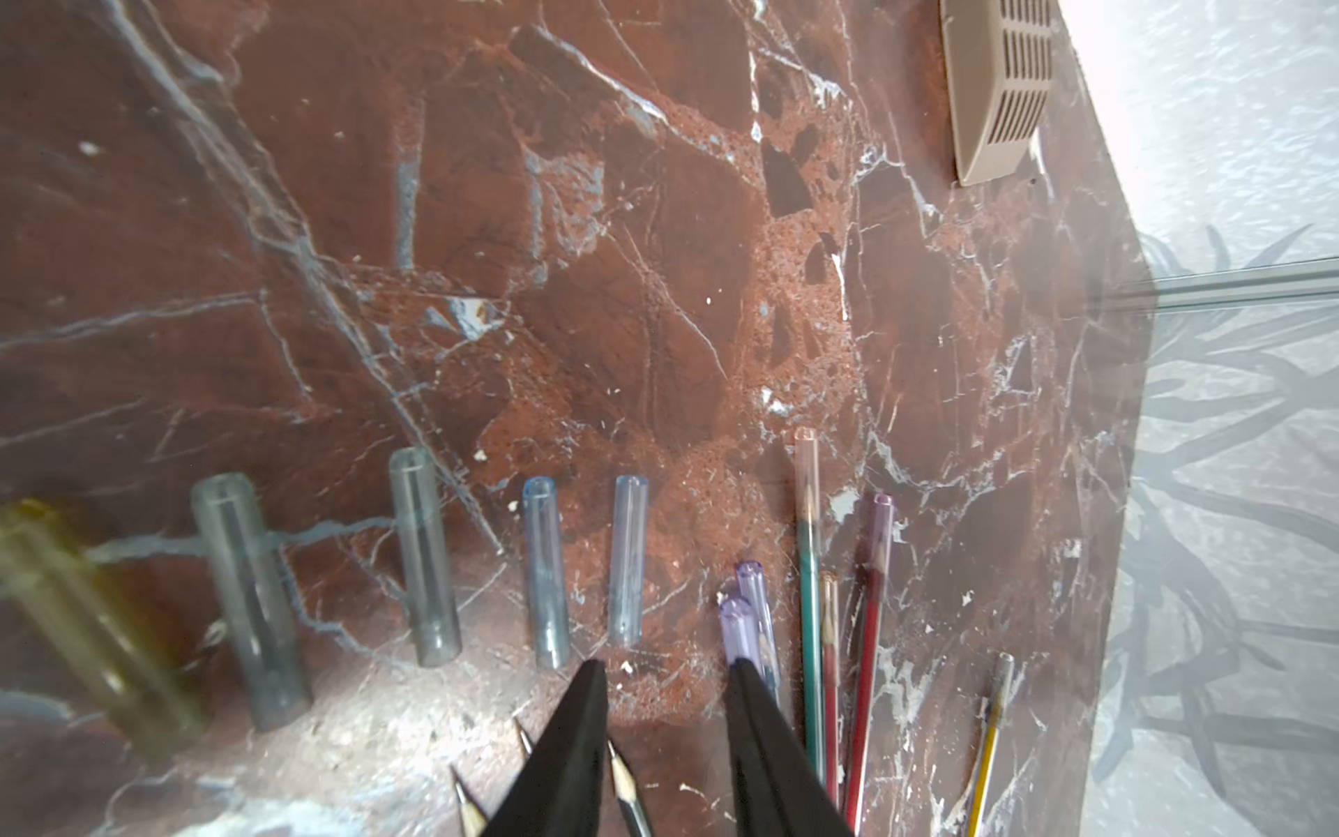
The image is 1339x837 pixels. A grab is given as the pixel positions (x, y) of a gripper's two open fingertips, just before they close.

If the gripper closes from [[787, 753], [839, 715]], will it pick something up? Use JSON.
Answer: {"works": false, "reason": "slips"}

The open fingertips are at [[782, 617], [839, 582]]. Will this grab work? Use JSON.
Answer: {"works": true}

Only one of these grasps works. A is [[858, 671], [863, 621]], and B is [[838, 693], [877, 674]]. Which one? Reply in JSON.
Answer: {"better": "B", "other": "too_narrow"}

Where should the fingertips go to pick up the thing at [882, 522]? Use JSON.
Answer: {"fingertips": [[835, 629], [892, 597]]}

